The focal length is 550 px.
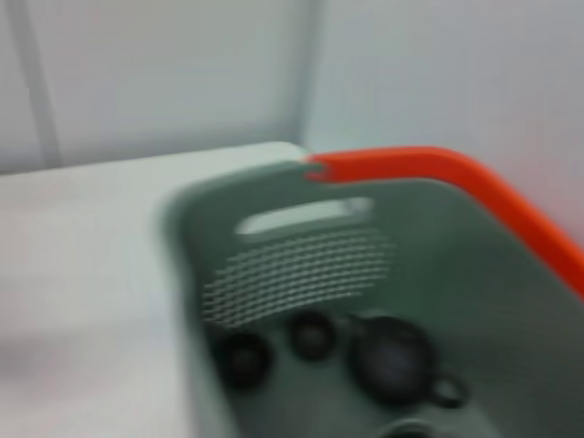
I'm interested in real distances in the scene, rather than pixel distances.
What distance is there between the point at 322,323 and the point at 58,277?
24.9 centimetres

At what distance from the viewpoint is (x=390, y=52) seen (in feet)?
1.896

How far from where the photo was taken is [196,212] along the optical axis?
0.371 meters

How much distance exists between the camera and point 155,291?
0.523 metres

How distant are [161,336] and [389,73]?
0.352 metres

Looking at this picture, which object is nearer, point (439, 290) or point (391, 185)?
point (391, 185)

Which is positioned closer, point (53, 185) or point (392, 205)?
point (392, 205)

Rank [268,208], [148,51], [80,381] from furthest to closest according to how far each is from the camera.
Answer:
[148,51] > [80,381] > [268,208]

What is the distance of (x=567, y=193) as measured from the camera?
0.442m

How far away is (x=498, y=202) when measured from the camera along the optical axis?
43.5cm

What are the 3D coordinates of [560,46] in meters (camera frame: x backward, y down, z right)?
(-0.415, -0.132, 0.196)

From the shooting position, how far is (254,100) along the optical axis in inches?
26.24

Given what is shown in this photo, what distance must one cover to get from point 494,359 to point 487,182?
0.503ft

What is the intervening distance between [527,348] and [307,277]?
0.598ft

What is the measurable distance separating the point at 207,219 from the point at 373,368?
0.675 feet

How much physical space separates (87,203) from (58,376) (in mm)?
203

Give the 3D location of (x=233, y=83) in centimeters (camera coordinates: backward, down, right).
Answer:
(-63.6, -16.0, -7.4)

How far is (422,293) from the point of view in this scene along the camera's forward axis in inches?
21.05

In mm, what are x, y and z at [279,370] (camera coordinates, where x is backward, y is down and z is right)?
(-485, 130, -15)

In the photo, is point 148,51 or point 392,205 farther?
point 148,51

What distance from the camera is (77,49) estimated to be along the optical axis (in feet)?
1.788

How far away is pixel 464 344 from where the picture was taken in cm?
50.1

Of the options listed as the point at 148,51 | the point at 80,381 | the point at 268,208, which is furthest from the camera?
the point at 148,51
